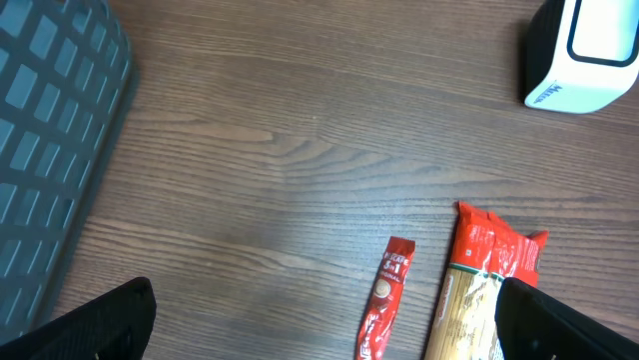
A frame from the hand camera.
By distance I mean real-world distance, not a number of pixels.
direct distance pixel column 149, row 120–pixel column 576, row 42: 44.7 cm
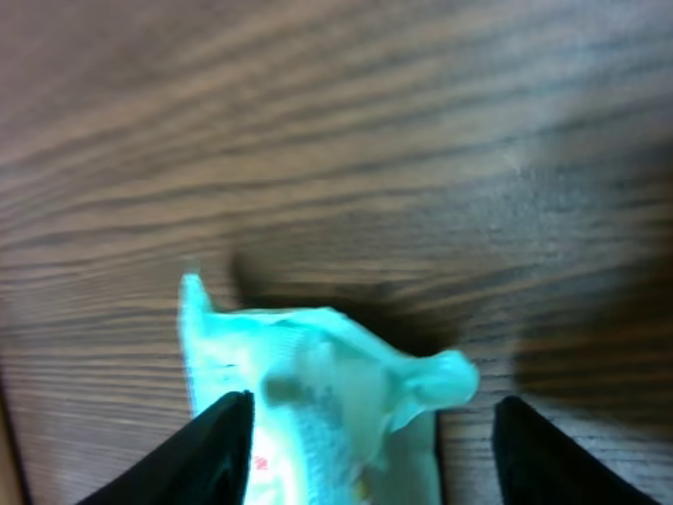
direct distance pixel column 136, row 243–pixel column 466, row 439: 12.2 cm
